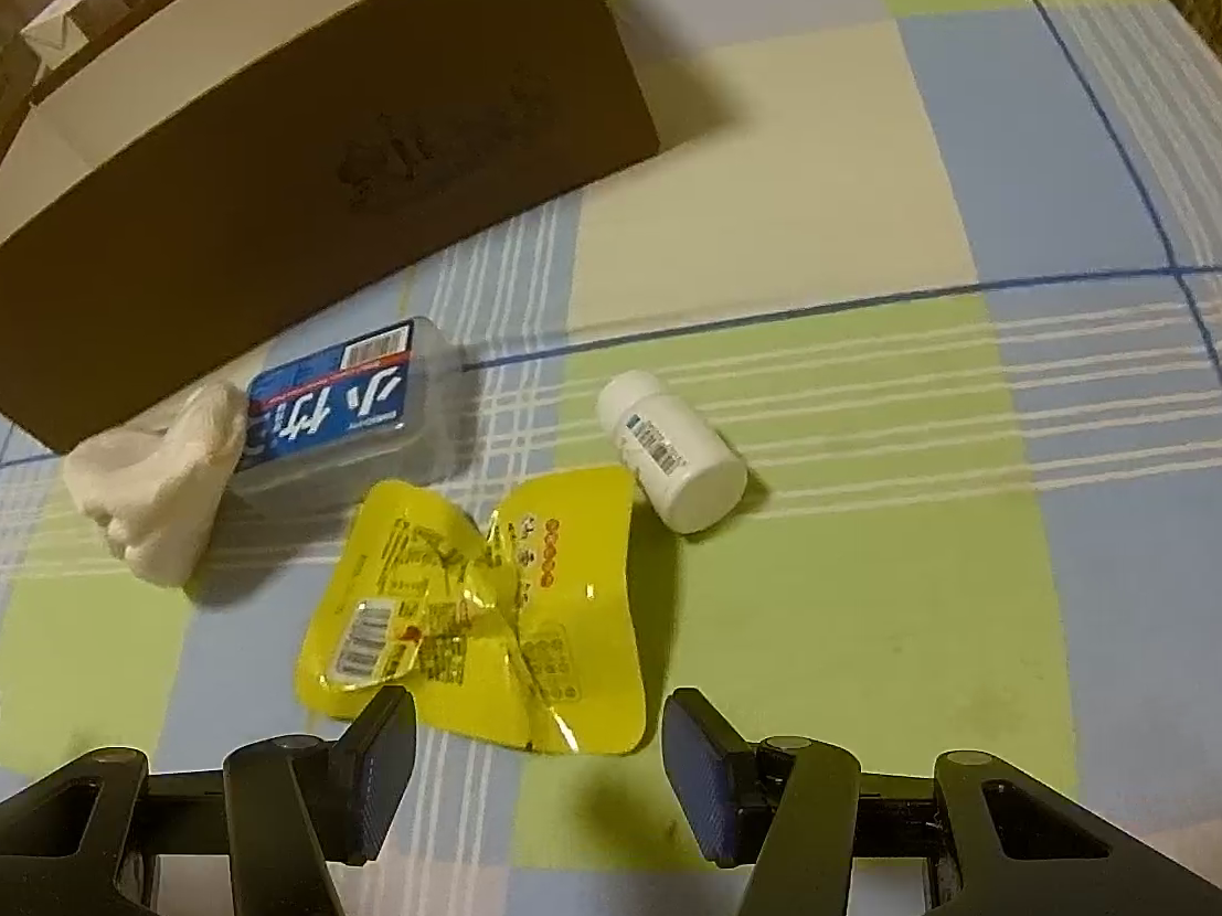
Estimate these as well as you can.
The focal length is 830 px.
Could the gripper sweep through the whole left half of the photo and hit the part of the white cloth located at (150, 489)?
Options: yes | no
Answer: yes
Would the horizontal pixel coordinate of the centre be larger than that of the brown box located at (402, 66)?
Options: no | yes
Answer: yes
